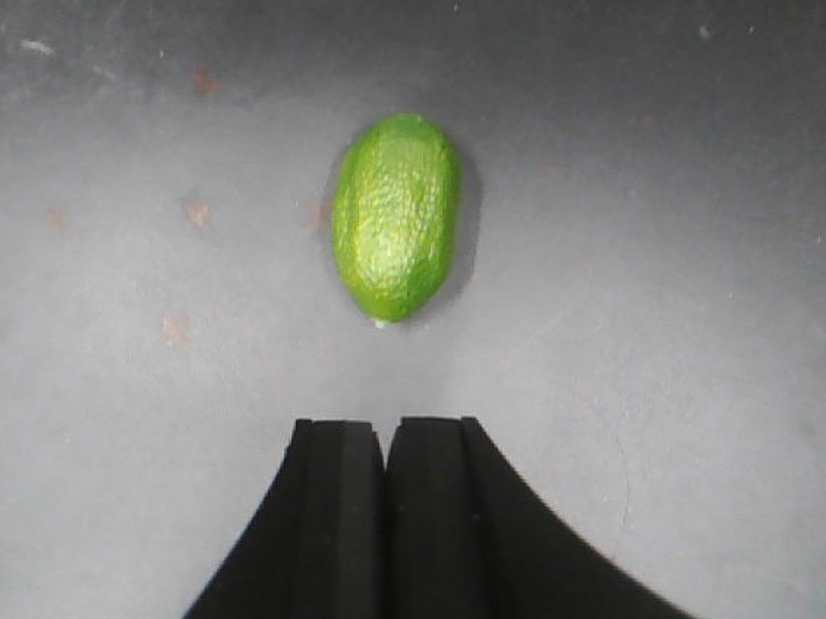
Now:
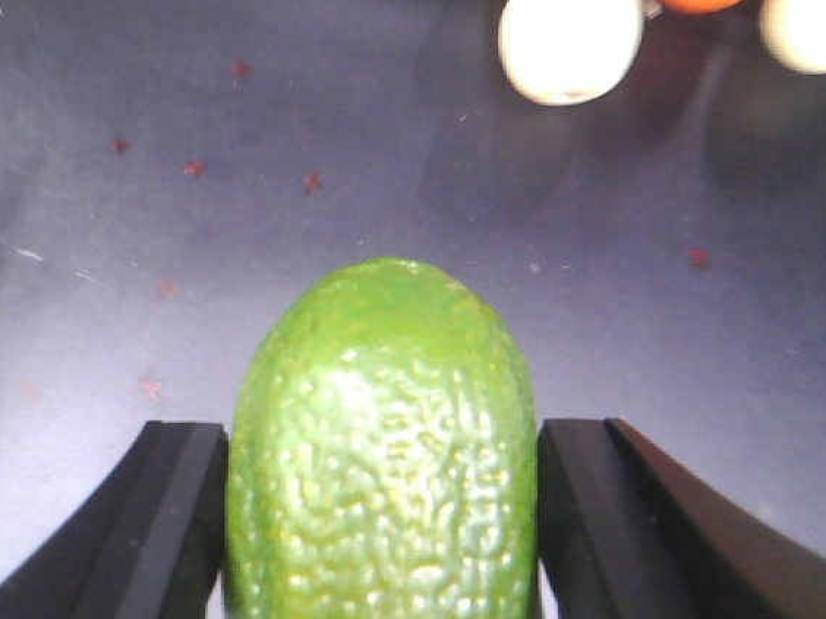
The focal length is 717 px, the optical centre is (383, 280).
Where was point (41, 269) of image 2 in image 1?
[53, 65]
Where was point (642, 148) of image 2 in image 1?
out of view
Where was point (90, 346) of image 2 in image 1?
[120, 161]
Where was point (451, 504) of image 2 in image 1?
moved
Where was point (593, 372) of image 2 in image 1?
[783, 179]
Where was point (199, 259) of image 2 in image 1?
[243, 43]
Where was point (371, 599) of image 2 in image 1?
moved
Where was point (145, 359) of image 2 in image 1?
[187, 177]
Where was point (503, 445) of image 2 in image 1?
moved
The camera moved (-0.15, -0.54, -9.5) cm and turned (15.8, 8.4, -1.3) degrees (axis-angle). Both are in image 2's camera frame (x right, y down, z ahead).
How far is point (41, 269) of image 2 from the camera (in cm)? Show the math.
In image 1: (53, 65)
Lens distortion: small
Corrected for the turn = (53, 65) rotated by (-15.8, -8.4, 1.3) degrees = (-63, 252)
Disparity in x = -63 - 41 = -104 px
Pixels from centre = -63 - 383 = -446 px
Depth = (focal length * move right - pixels from centre * move ahead) / disparity = (717 * (-0.15) - (-446) * (-9.5)) / (-104) = (-107.55 - 4237) / (-104) = -4344.55 / (-104) = 41.8 cm
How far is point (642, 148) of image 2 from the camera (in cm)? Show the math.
In image 1: out of view, so can't triangulate
Estimated depth: about 47.1 cm
